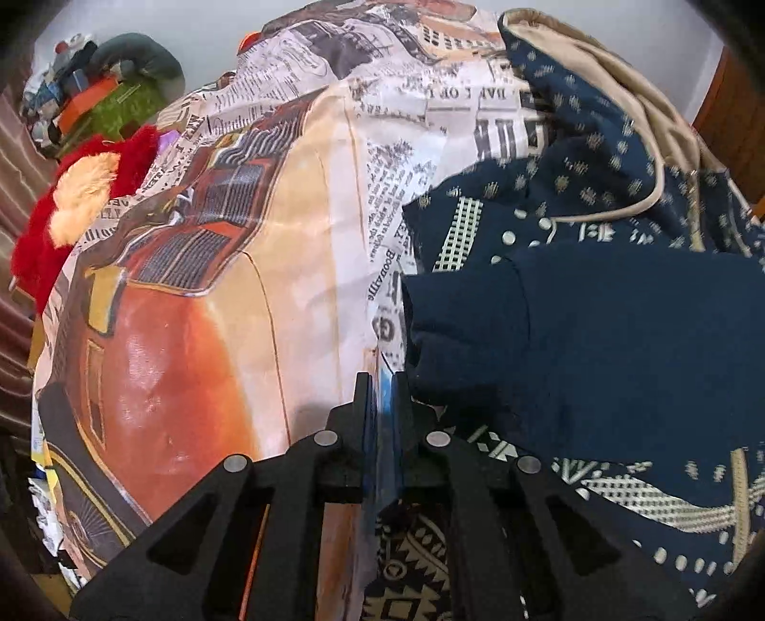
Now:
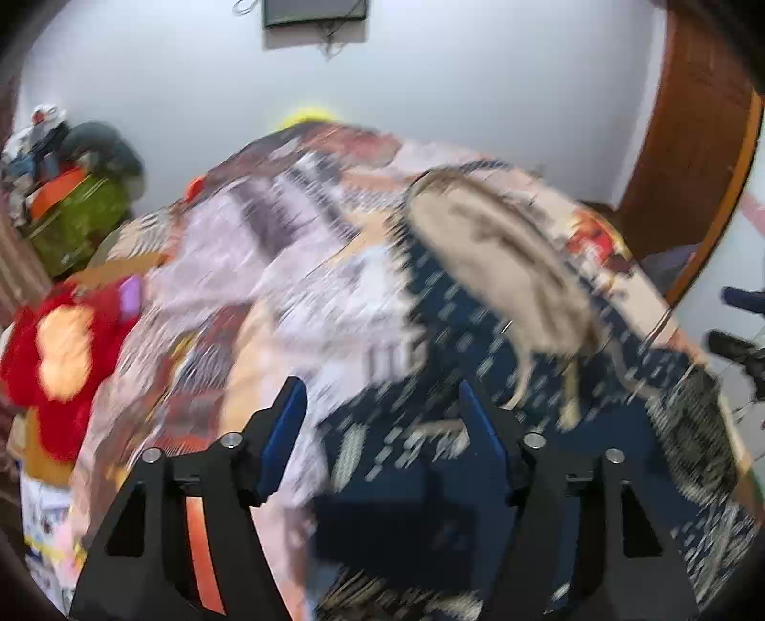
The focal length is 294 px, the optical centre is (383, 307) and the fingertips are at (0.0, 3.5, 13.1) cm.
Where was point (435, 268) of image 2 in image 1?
[544, 64]
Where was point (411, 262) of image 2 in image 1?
[513, 64]
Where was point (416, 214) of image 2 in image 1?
[512, 31]
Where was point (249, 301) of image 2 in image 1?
[321, 88]
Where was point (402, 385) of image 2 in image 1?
[524, 163]
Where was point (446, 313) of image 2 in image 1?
[572, 87]
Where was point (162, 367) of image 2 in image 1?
[199, 157]
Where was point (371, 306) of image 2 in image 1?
[479, 81]
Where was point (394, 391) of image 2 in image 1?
[515, 167]
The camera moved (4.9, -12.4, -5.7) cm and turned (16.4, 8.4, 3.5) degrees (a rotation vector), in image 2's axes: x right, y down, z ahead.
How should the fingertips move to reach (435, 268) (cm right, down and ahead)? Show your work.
Same point in image 1: (544, 64)
Lens distortion: too large to triangulate
Estimated depth ≈ 28.1 cm
Right of the camera = (x - centre x) × depth / focal length = (435 - 383) × 28.1 / 294 = 5.0 cm
Down from the camera = (y - centre y) × depth / focal length = (268 - 307) × 28.1 / 294 = -3.7 cm
Offset = (right, down, depth) - fingertips = (5.0, -3.7, 28.1) - (0.0, 3.5, 13.1) = (5.0, -7.2, 15.0) cm
Between the fingers? no
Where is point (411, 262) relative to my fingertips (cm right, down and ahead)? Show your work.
Same point in image 1: (513, 64)
Lens distortion: too large to triangulate
Estimated depth ≈ 29.5 cm
Right of the camera = (x - centre x) × depth / focal length = (411 - 383) × 29.5 / 294 = 2.8 cm
Down from the camera = (y - centre y) × depth / focal length = (262 - 307) × 29.5 / 294 = -4.5 cm
Offset = (right, down, depth) - fingertips = (2.8, -4.5, 29.5) - (0.0, 3.5, 13.1) = (2.8, -8.0, 16.4) cm
Between the fingers? no
